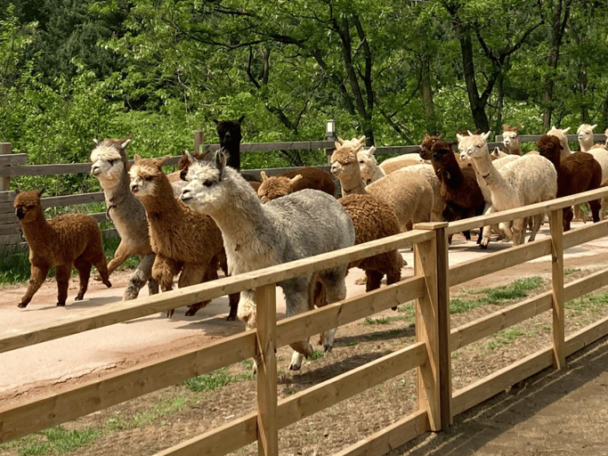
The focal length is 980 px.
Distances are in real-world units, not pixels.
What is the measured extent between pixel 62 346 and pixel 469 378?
11.9 feet

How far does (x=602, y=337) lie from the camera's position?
27.4 feet

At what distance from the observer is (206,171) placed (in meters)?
7.32

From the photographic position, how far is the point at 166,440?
19.8ft

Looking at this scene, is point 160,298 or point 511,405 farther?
point 511,405

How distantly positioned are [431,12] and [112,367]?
1827cm

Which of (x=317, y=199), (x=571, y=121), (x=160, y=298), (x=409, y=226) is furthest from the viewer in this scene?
(x=571, y=121)

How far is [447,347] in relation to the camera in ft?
19.4

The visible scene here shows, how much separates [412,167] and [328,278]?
22.3 ft

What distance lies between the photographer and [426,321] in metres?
5.79

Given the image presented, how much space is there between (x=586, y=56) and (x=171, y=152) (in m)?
13.0

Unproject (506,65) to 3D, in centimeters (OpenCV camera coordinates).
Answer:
(581, -465, 2791)

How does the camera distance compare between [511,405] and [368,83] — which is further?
[368,83]

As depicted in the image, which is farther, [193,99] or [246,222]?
[193,99]

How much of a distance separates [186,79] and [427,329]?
23.6m

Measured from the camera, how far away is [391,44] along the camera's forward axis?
25.6 metres

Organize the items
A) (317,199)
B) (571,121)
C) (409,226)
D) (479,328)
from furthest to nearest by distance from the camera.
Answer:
1. (571,121)
2. (409,226)
3. (317,199)
4. (479,328)

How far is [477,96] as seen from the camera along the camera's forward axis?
27.4 m

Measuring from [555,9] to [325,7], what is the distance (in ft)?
26.8

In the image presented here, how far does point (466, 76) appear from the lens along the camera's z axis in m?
27.1

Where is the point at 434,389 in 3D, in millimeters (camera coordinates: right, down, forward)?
(780, 963, 5815)

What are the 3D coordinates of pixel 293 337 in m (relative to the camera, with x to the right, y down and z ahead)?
(-0.05, 0.54, 4.77)

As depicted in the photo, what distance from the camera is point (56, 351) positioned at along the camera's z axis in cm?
849
